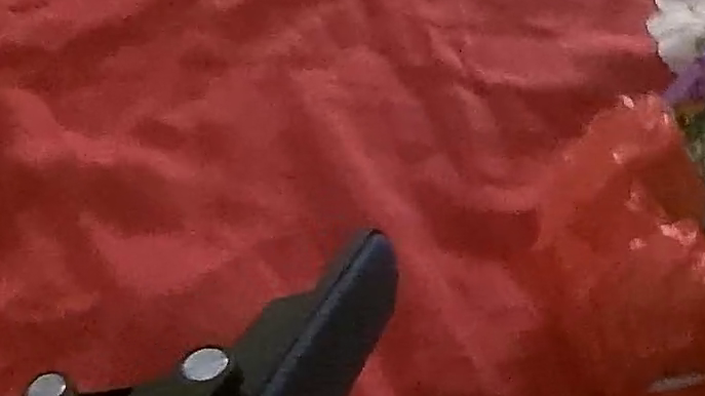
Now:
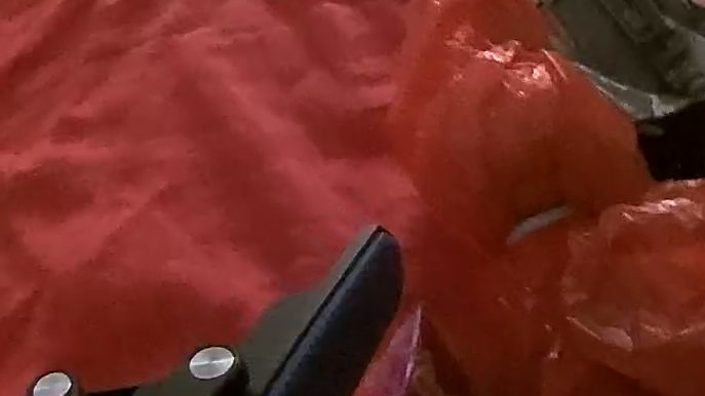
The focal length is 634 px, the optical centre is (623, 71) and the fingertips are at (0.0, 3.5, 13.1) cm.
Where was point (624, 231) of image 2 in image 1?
out of view
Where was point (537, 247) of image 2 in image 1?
out of view
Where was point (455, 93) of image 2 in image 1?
[634, 258]
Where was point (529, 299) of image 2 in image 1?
out of view
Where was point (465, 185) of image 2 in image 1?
[631, 341]
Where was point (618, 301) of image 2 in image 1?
out of view
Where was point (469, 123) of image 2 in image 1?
[647, 291]
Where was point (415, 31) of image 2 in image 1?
[582, 170]
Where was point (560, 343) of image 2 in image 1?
out of view
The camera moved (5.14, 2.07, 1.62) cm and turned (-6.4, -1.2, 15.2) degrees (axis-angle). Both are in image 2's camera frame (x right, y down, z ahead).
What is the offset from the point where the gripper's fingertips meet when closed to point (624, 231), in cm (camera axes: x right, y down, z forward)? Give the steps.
Same point in image 1: out of view, so can't triangulate
Estimated depth ≈ 11.7 cm
Right of the camera = (x − centre x) × depth ÷ focal length = (624 − 623) × 11.7 ÷ 634 = 0.0 cm
Down from the camera = (y − centre y) × depth ÷ focal length = (231 − 71) × 11.7 ÷ 634 = 3.0 cm
Offset = (right, down, depth) − fingertips = (0.0, 3.0, 11.7) − (0.0, 3.5, 13.1) = (0.0, -0.5, -1.4) cm
If I closed now, would that point be between the fingertips? yes
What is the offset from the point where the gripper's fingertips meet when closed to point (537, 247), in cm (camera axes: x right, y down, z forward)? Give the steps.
Same point in image 1: out of view, so can't triangulate
Estimated depth ≈ 12.3 cm
Right of the camera = (x − centre x) × depth ÷ focal length = (537 − 623) × 12.3 ÷ 634 = -1.7 cm
Down from the camera = (y − centre y) × depth ÷ focal length = (247 − 71) × 12.3 ÷ 634 = 3.4 cm
Offset = (right, down, depth) − fingertips = (-1.7, 3.4, 12.3) − (0.0, 3.5, 13.1) = (-1.7, -0.1, -0.8) cm
If I closed now, would that point be between the fingertips? yes
